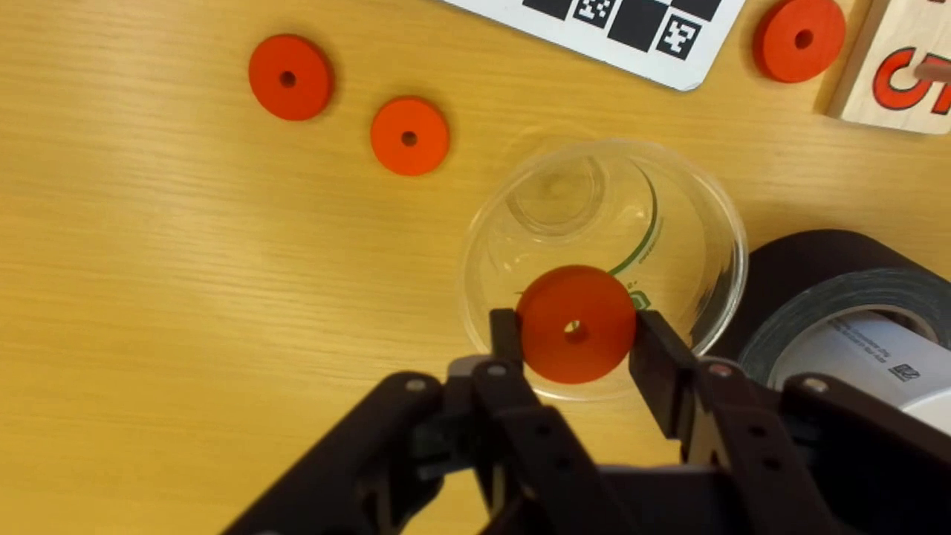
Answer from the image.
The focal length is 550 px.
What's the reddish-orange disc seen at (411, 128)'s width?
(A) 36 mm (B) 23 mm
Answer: (A)
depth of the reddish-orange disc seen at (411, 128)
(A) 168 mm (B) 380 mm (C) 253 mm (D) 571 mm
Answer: (C)
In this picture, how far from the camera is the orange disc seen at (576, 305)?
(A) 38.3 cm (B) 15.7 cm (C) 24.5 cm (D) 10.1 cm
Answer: (B)
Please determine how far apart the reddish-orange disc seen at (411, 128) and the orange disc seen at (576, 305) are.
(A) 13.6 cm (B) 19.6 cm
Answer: (A)
